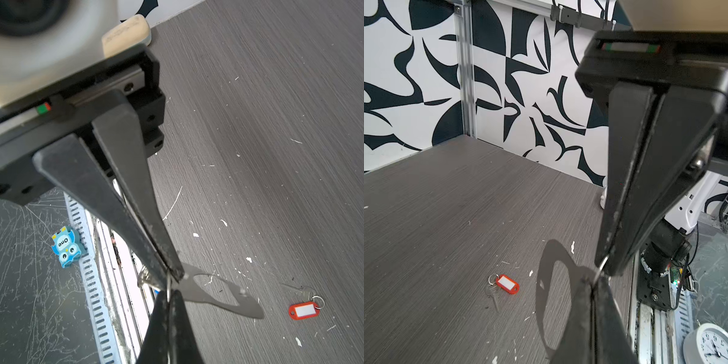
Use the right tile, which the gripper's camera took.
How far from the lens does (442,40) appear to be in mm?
711

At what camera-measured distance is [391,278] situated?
423 mm

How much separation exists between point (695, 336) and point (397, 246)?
57.0cm

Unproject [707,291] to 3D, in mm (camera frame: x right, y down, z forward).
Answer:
(377, 241, 411)

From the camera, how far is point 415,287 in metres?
0.41

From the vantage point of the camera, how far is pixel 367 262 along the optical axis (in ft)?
1.47

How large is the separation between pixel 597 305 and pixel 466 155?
757 mm

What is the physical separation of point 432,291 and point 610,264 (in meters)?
0.41

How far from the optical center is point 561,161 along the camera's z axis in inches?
32.14

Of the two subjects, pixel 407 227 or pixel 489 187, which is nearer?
pixel 407 227

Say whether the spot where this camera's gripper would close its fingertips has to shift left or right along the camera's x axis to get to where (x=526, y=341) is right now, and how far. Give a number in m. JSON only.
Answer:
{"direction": "left", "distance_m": 0.048}

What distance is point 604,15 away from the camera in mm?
531

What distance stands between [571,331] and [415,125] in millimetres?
820

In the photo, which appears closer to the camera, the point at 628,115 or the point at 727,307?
the point at 628,115

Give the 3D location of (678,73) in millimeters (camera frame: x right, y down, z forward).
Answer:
(52, -40, 70)

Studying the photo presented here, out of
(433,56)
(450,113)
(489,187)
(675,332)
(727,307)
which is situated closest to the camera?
(675,332)

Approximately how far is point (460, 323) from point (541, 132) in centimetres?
59.2

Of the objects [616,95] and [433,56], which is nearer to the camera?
[616,95]

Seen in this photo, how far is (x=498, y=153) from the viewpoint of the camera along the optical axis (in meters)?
0.81

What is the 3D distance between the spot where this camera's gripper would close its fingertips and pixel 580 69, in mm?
103

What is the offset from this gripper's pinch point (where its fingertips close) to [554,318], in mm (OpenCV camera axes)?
(-2, 178, 281)

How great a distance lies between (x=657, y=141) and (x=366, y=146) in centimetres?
76.8

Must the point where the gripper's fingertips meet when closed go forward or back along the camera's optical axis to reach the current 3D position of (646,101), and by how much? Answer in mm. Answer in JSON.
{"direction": "back", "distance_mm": 17}

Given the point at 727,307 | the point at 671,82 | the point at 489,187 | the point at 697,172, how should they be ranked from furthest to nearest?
the point at 489,187 → the point at 727,307 → the point at 697,172 → the point at 671,82

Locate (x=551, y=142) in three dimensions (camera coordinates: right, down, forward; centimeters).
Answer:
(3.2, -14.6, 79.8)

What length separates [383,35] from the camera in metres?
0.59

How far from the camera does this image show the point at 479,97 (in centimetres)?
85.1
